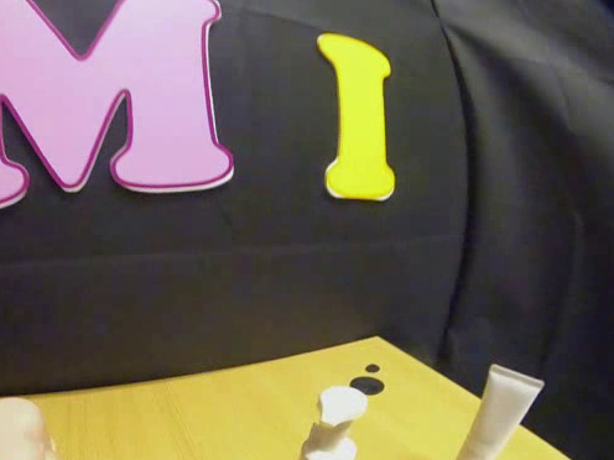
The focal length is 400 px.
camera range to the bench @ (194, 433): 41.8 cm
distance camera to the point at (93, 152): 38.6 cm
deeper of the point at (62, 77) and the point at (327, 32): the point at (327, 32)
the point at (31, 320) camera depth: 37.5 cm
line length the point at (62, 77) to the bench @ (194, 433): 51.3 cm
